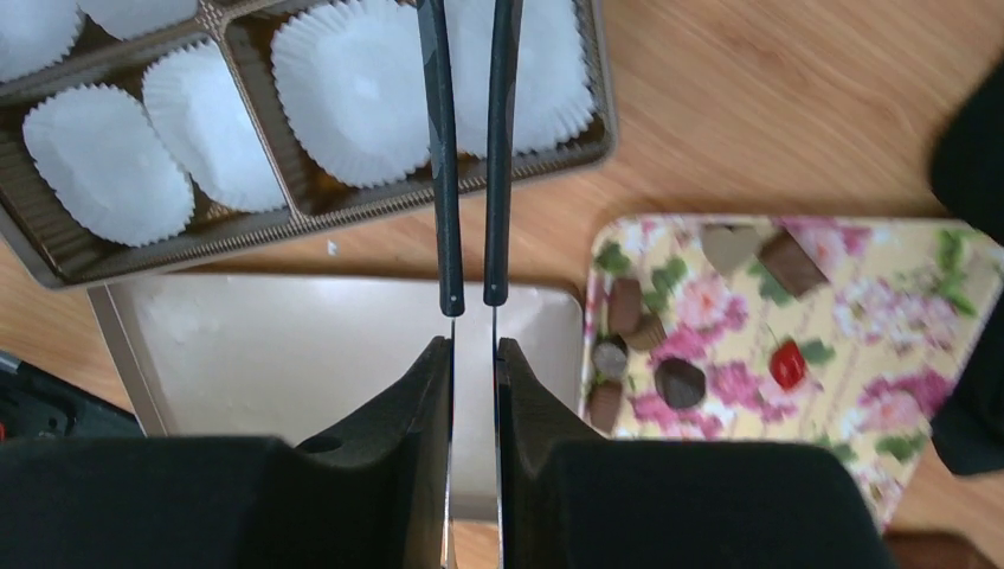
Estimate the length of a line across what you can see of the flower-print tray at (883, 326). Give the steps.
True size ~ 22.6 cm
Edge pixels: (592, 265), (954, 384)
Apparent size = sqrt((954 - 592)**2 + (384 - 265)**2) = 381 px
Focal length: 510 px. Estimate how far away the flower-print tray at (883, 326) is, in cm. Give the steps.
Distance = focal length * true size / apparent size = 510 * 22.6 / 381 = 30.3 cm
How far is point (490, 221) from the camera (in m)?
0.137
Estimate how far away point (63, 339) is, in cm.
37.2
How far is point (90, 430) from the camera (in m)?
0.406
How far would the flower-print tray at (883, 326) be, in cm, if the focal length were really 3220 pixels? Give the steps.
Distance = focal length * true size / apparent size = 3220 * 22.6 / 381 = 191.0 cm
